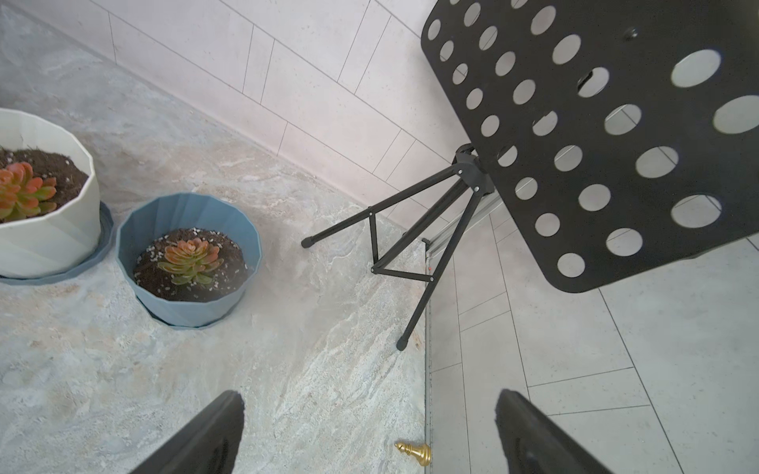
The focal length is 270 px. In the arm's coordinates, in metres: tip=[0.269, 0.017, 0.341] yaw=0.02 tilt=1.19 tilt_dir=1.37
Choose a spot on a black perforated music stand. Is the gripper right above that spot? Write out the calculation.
Black perforated music stand: at (595, 135)
Where the gripper would land: (236, 455)
Gap right in the picture ≈ 0.187 m
Gap up in the picture ≈ 0.207 m
Picture right, in the arm's axes = (cos(yaw), sin(yaw)) = (cos(0.02), sin(0.02)) = (1.000, 0.020)
Picture up, in the arm's axes = (-sin(yaw), cos(yaw)) = (-0.020, 1.000)
Move = gap right × picture right + gap up × picture up = 0.187 × (1.000, 0.020) + 0.207 × (-0.020, 1.000) = (0.183, 0.211) m
Target = tip + move = (0.269, 0.017) + (0.183, 0.211) = (0.452, 0.228) m
Length of the move = √(0.183² + 0.211²) = 0.279 m
Lined up (within 0.02 m)? 0.279 ≥ 0.02, so no
